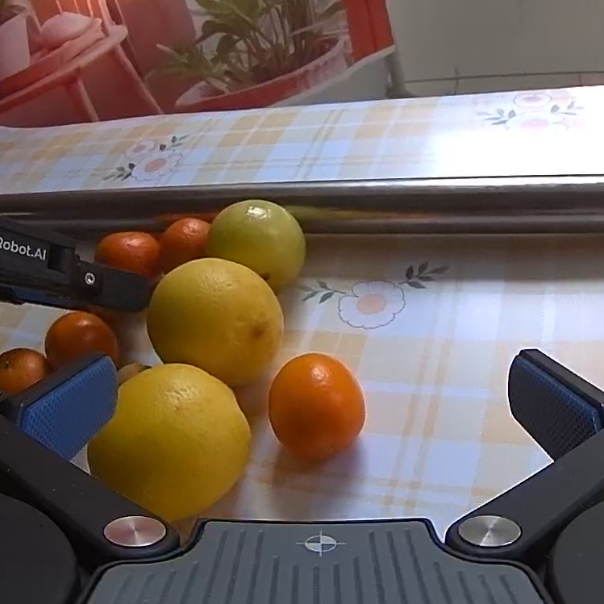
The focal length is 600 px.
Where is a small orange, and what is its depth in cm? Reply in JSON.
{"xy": [314, 405], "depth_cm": 20.3}
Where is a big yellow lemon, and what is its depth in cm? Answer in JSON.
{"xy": [172, 437], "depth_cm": 18.5}
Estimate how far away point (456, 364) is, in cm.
23.4
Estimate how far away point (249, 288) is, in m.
0.235
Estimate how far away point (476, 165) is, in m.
0.333
